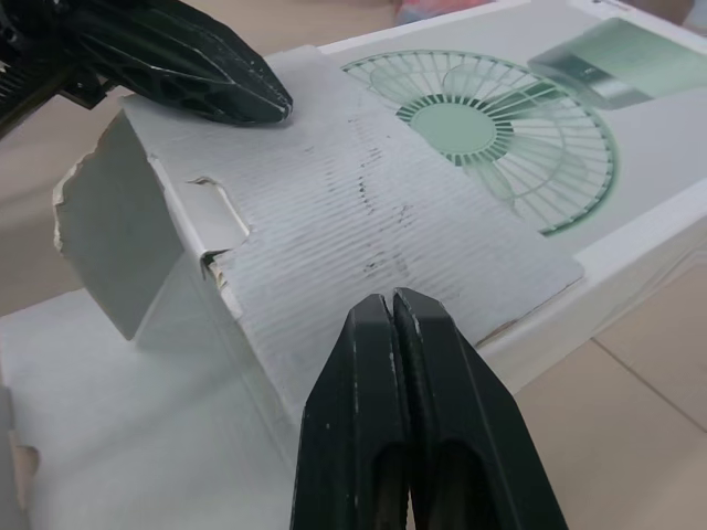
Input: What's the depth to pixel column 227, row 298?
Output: Roughly 10.5cm from the viewpoint.
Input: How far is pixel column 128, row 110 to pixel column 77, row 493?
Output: I'd say 13.7cm.
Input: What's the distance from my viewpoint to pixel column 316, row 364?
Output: It's about 9.4cm away.
